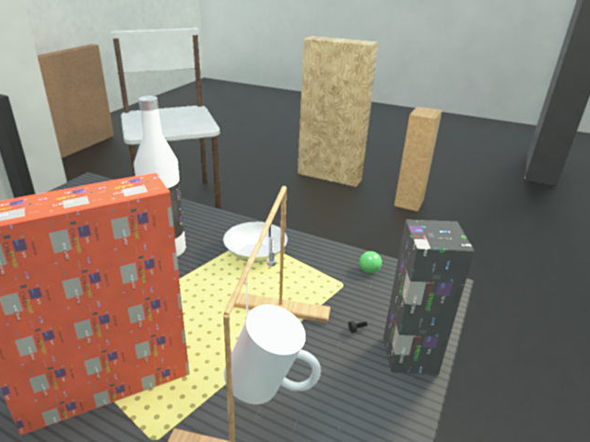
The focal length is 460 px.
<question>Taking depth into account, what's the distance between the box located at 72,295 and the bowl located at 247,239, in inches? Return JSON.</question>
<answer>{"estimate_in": 18.2}</answer>
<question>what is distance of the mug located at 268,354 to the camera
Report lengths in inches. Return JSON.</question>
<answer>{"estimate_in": 19.4}</answer>
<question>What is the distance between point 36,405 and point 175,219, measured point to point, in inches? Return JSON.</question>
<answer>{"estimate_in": 15.5}</answer>
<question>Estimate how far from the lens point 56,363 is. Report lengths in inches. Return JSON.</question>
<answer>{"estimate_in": 20.6}</answer>
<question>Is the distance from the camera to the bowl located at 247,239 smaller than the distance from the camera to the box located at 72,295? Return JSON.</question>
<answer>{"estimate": false}</answer>
